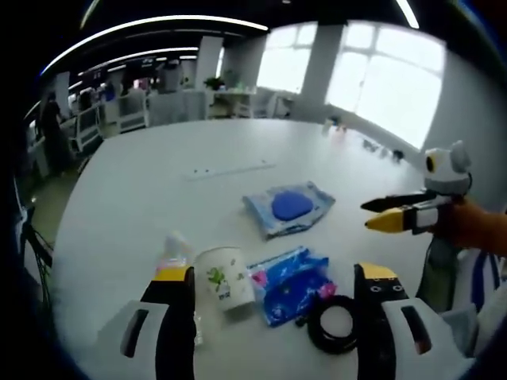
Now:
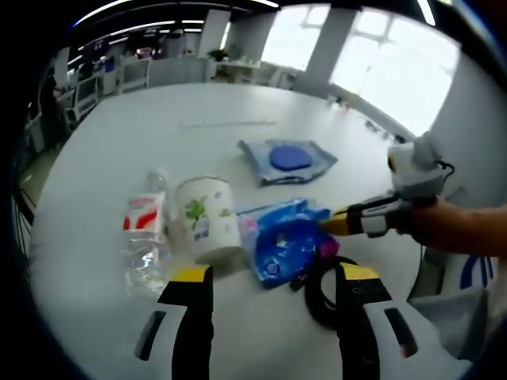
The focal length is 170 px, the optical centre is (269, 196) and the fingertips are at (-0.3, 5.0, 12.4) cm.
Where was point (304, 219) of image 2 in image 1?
[306, 269]
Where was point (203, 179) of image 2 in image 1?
[220, 249]
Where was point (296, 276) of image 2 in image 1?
[299, 317]
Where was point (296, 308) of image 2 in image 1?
[301, 340]
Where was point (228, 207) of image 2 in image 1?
[242, 271]
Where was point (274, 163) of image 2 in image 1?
[276, 214]
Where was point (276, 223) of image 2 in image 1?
[282, 275]
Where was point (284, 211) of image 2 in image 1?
[289, 262]
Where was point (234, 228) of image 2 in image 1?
[249, 287]
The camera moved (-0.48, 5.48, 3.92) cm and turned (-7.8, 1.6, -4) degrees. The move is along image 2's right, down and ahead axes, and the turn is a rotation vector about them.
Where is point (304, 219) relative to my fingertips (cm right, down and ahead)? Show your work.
Same point in image 1: (306, 269)
Lens distortion: too large to triangulate
Depth by eye ≈ 22.5 cm
Right of the camera ≈ 4.8 cm
Down from the camera ≈ 3.1 cm
From the fingertips = (right, down, depth) − fingertips = (4.8, 3.1, 22.5) − (-0.3, 5.0, 12.4) = (5.1, -1.9, 10.1) cm
Between the fingers? no
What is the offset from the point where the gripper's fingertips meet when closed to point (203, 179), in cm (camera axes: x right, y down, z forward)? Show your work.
Same point in image 1: (220, 249)
Lens distortion: too large to triangulate
Depth by eye ≈ 17.5 cm
Right of the camera ≈ -7.2 cm
Down from the camera ≈ -1.8 cm
From the fingertips = (right, down, depth) − fingertips = (-7.2, -1.8, 17.5) − (-0.3, 5.0, 12.4) = (-6.9, -6.8, 5.1) cm
Between the fingers? no
